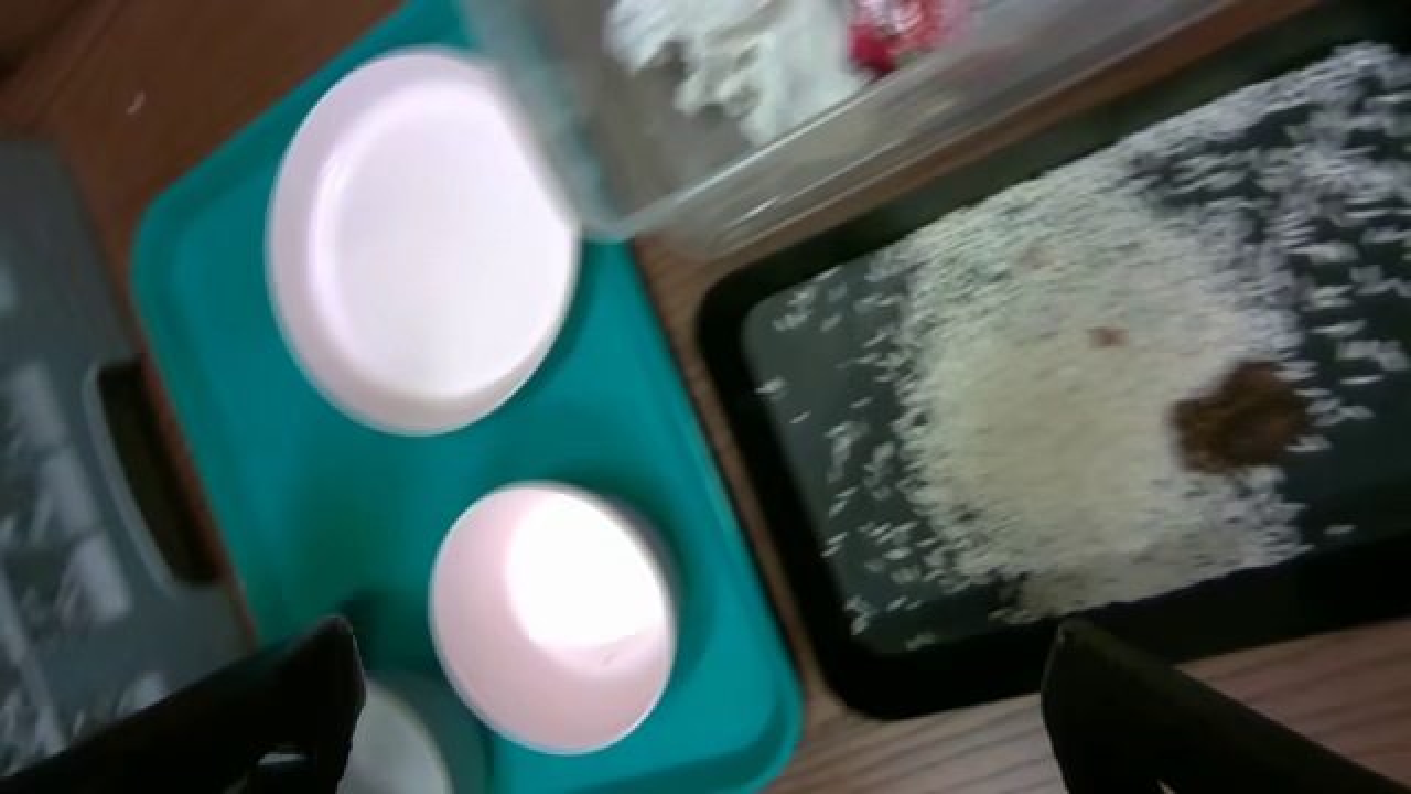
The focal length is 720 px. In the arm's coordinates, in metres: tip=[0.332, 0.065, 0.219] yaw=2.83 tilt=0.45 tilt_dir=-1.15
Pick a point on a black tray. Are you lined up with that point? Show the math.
Black tray: at (1339, 587)
Going straight down, the gripper lands at: (863, 430)
Offset right in the picture: about 0.170 m
Offset up in the picture: about -0.047 m
Picture right, in the arm's axes = (cos(yaw), sin(yaw)) = (cos(2.83), sin(2.83)) = (-0.952, 0.307)
Picture up, in the arm's axes = (-sin(yaw), cos(yaw)) = (-0.307, -0.952)
Move = offset right * picture right + offset up * picture up = 0.170 * (-0.952, 0.307) + (-0.047) * (-0.307, -0.952) = (-0.147, 0.097) m
New position = tip + move = (0.332, 0.065) + (-0.147, 0.097) = (0.185, 0.162) m
Length of the move = sqrt((-0.147)^2 + 0.097^2) = 0.176 m
Lined up (within 0.02 m)? 0.176 >= 0.02, so no
